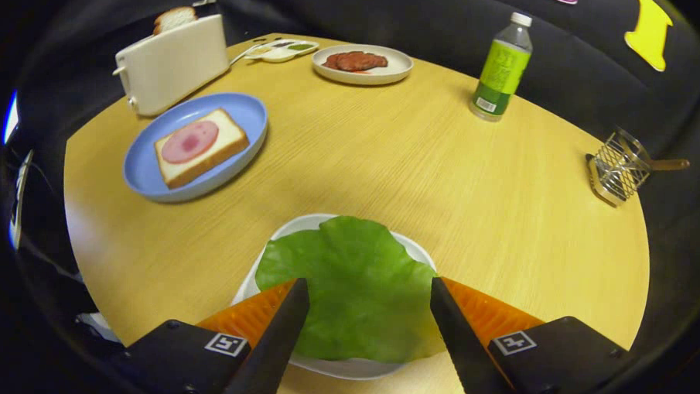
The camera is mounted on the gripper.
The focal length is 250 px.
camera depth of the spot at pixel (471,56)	475mm
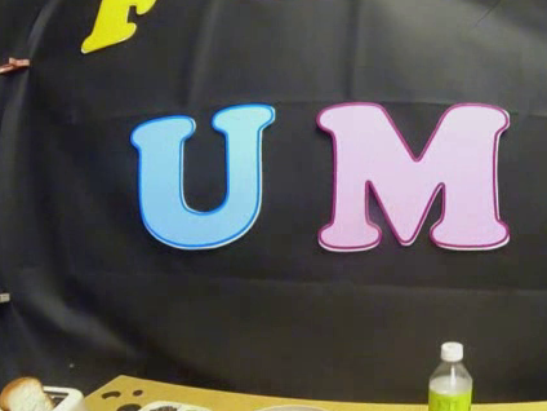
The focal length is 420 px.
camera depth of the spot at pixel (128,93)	982mm
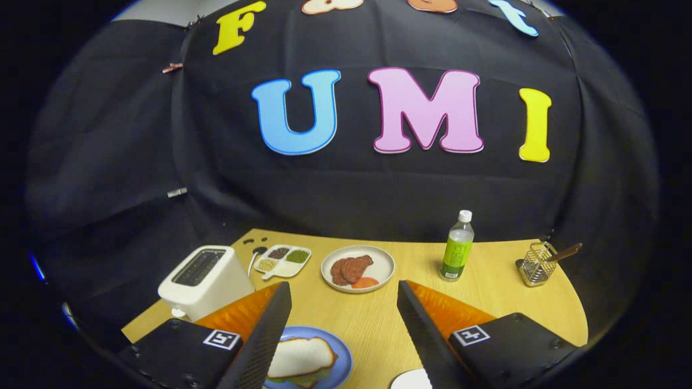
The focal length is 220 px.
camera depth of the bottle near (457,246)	434mm
